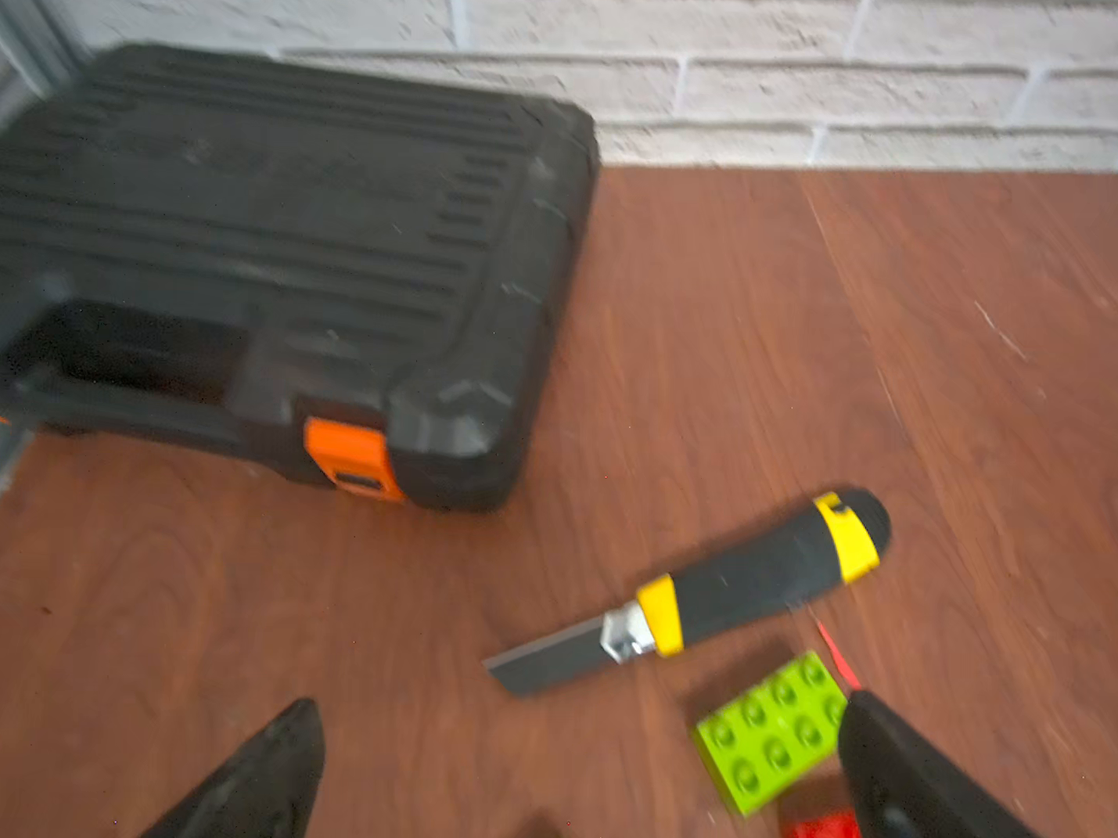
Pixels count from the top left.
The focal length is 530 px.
Q1. Can you estimate how long the lime oblong brick @ x=769, y=731 is (millimeters)? Number only.
A1. 66

Q2. The lime oblong brick @ x=769, y=731 — depth (millimeters)? Number only.
A2. 220

